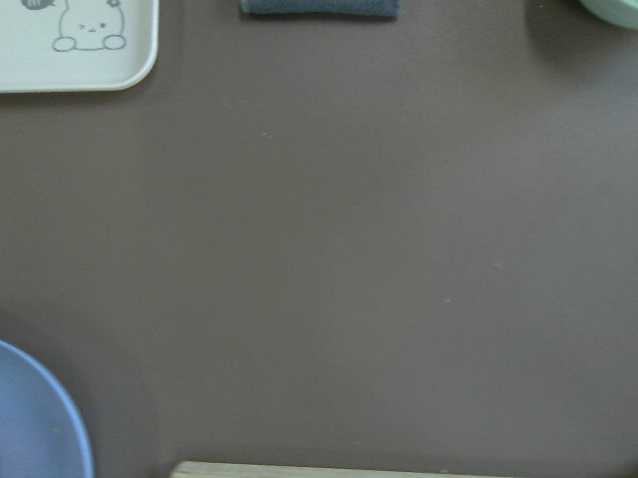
Tell me how far into the scene the spot at 269,286 sits, measured from the camera. Measure in inches. A rough figure will do. Answer: Approximately 14 in.
Tell me how far into the scene the spot at 444,420 sits, measured from the camera. Measure in inches. A rough figure will do. Answer: Approximately 13 in.
Tell me how far into the scene the spot at 348,258 sits, measured from the camera. Measure in inches. A rough figure will do. Answer: Approximately 14 in.
Tell me how far into the scene the spot at 510,275 sits, measured from the camera. Measure in inches. A rough figure will do. Answer: Approximately 13 in.
Tell me how far into the scene the spot at 622,77 sits, measured from the camera. Measure in inches. A rough figure will do. Answer: Approximately 13 in.
